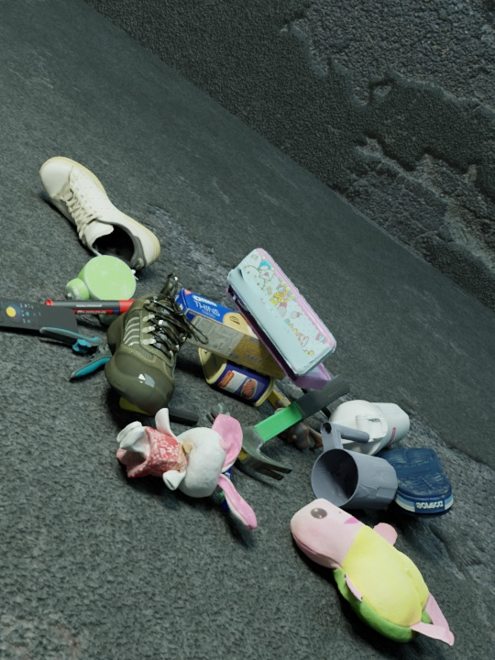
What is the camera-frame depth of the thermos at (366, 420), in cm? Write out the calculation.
Edges: (329, 421), (410, 421)
Physical span parallel to the image plane: about 13.5 cm
Apparent span = 410 - 329 = 81 px
Focal length: about 840 px
Depth = focal length * physical span / apparent span = 840 * 13.5 / 81 = 140.0 cm
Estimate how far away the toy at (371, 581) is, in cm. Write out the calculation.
Edges: (319, 498), (450, 646)
Physical span parallel to the image plane: about 24.3 cm
Apparent span = sqrt((450 - 319)^2 + (646 - 498)^2) = 198 px
Depth = focal length * physical span / apparent span = 840 * 24.3 / 198 = 103.1 cm
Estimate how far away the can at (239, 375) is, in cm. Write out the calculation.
Edges: (198, 356), (273, 389)
Physical span parallel to the image plane: about 12.6 cm
Apparent span = sqrt((273 - 198)^2 + (389 - 356)^2) = 82 px
Depth = focal length * physical span / apparent span = 840 * 12.6 / 82 = 129.1 cm
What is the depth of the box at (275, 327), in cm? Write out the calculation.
Edges: (240, 263), (331, 380)
Physical span parallel to the image plane: about 21.4 cm
Apparent span = sqrt((331 - 240)^2 + (380 - 263)^2) = 148 px
Depth = focal length * physical span / apparent span = 840 * 21.4 / 148 = 121.5 cm
